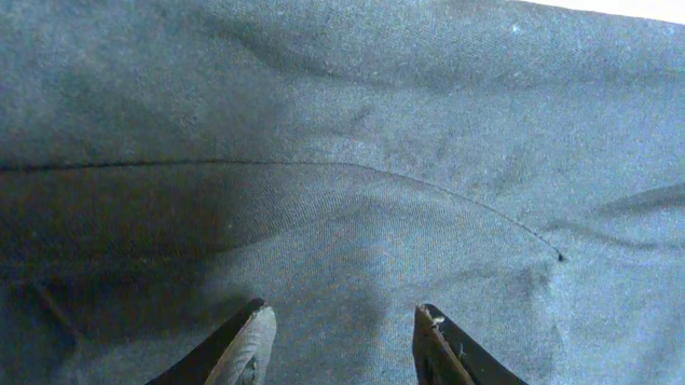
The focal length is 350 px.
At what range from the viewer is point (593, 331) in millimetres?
160

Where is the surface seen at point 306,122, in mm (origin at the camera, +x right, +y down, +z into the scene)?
(-11, -23, 113)

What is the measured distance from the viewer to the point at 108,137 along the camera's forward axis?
97 mm

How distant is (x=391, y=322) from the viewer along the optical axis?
12.5cm

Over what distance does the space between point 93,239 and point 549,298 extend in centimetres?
16.8

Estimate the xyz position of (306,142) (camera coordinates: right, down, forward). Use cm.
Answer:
(-1.2, -1.6, 11.5)

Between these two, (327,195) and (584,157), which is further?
(584,157)

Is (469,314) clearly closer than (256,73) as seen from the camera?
No

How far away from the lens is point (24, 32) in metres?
0.091

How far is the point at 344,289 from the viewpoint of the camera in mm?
121

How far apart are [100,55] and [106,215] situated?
44 millimetres

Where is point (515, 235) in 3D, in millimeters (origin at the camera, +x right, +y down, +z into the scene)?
(70, 18, 142)

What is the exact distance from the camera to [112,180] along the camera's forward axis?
0.098 metres

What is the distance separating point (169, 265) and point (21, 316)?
0.041m

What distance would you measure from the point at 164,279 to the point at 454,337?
0.083 metres

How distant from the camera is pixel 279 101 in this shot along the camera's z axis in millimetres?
109

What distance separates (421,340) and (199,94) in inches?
3.60

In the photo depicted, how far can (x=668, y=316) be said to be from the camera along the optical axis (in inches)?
6.85

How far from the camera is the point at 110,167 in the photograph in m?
0.098

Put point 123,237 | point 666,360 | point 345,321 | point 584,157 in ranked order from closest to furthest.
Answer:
point 123,237 < point 345,321 < point 584,157 < point 666,360

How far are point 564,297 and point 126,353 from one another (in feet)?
0.555

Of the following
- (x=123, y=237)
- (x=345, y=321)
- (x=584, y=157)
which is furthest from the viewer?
(x=584, y=157)
